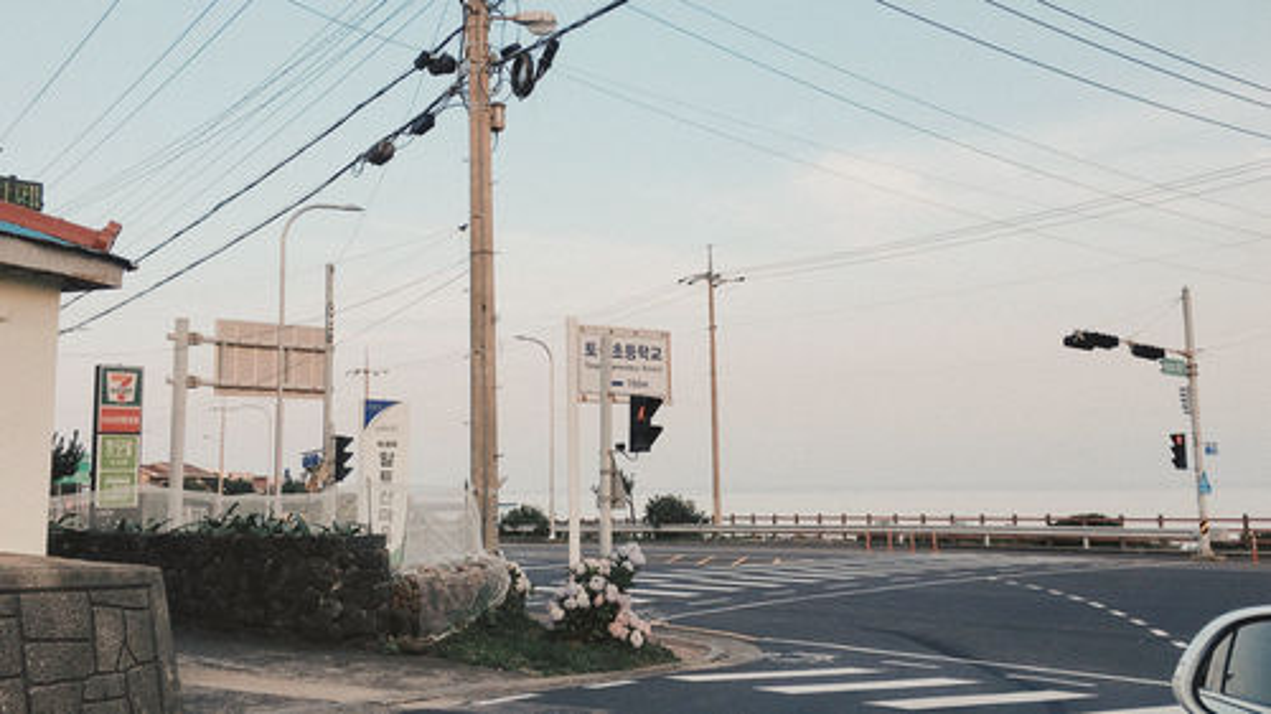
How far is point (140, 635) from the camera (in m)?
8.734
